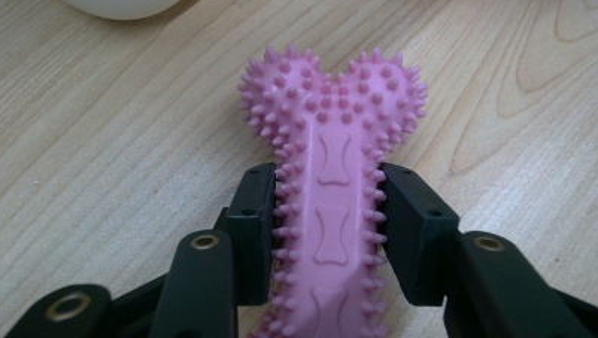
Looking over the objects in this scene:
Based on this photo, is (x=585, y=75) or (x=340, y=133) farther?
(x=585, y=75)

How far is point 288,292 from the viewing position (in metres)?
0.07

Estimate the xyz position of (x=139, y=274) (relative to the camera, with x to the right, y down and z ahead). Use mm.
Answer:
(-53, 35, 106)

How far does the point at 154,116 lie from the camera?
0.12 meters

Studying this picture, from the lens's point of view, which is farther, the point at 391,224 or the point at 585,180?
the point at 585,180

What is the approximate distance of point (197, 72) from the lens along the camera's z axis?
127 millimetres

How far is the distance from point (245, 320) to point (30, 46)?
0.14m

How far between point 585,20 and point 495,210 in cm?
9.3

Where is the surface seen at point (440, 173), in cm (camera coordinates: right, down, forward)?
(5.1, 0.2, 11.7)

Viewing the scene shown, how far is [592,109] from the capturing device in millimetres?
124

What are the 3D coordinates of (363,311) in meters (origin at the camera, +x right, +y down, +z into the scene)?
(0.014, 0.032, 0.072)

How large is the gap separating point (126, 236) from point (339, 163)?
0.259 ft

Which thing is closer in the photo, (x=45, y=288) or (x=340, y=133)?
(x=340, y=133)

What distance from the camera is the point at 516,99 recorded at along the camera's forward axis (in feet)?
0.41

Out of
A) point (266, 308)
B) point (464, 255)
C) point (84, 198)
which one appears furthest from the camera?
point (84, 198)

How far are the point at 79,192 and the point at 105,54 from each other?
0.06 metres

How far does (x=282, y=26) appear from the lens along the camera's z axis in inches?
5.26

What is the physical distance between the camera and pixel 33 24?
131 mm

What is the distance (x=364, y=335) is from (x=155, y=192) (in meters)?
0.08

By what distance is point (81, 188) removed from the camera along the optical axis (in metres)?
0.11

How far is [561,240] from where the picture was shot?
0.363 feet

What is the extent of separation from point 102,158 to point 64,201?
19 millimetres

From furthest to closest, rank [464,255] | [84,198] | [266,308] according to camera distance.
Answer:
[84,198]
[266,308]
[464,255]
